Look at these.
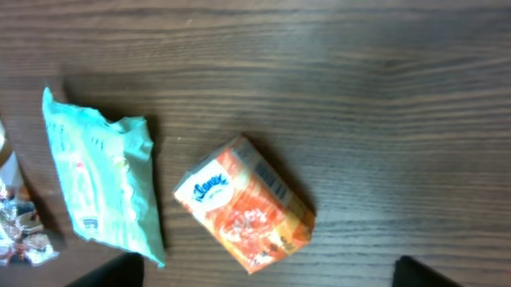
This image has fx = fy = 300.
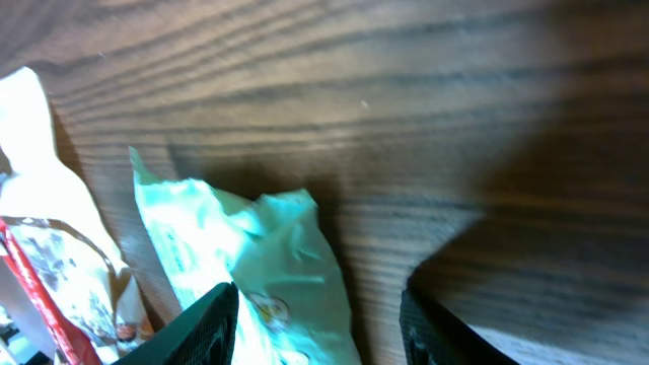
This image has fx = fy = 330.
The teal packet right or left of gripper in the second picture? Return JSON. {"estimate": "left"}
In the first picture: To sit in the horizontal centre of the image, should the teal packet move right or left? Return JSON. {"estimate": "right"}
